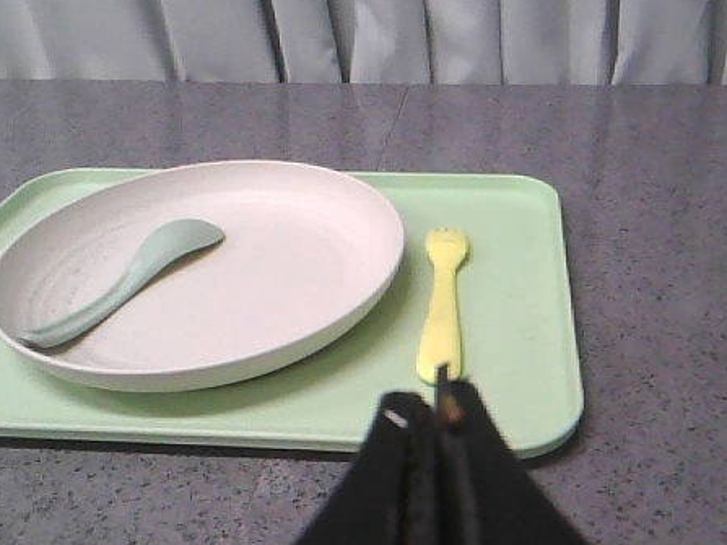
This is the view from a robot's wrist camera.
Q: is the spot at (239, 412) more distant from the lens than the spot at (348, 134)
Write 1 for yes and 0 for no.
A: 0
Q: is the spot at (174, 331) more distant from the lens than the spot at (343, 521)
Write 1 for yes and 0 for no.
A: 1
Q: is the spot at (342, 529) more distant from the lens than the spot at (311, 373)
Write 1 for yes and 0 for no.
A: 0
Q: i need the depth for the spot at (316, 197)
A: Around 525mm.
